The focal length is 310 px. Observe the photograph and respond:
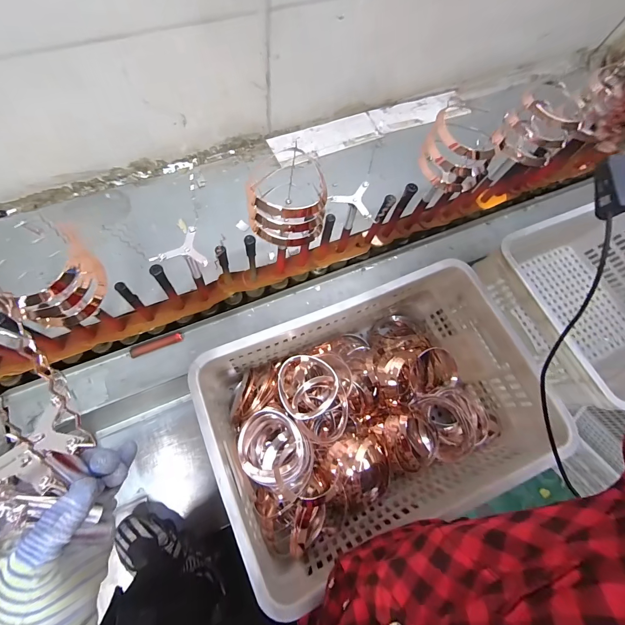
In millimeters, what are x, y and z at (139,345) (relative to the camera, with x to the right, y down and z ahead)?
(-320, 61, 559)

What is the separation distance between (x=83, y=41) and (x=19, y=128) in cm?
21.5

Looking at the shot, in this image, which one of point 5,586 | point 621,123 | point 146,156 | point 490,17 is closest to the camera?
point 5,586

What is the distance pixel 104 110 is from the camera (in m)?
0.577

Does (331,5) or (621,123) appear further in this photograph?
(331,5)

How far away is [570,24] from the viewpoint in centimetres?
95.1

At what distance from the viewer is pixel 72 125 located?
58.1cm

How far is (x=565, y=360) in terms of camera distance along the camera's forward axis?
606 mm

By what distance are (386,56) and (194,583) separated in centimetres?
116.7

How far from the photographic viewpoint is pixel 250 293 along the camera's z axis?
0.671 meters

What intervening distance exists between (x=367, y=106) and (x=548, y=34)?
614mm

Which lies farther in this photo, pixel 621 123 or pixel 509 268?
pixel 509 268

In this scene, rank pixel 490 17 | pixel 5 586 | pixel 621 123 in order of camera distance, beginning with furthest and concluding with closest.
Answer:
pixel 490 17 > pixel 621 123 > pixel 5 586

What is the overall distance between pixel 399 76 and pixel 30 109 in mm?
838

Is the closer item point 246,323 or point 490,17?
point 246,323

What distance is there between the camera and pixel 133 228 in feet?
2.156

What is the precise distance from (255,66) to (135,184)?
37.1 centimetres

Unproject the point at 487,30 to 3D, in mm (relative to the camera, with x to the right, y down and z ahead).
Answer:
(483, -789, 882)

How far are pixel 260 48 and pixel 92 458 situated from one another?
28.36 inches

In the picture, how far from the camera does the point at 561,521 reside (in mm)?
230

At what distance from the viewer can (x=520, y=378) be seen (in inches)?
22.46

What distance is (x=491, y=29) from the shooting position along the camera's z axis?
0.885 metres

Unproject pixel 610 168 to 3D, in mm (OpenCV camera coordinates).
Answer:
(338, -165, 377)
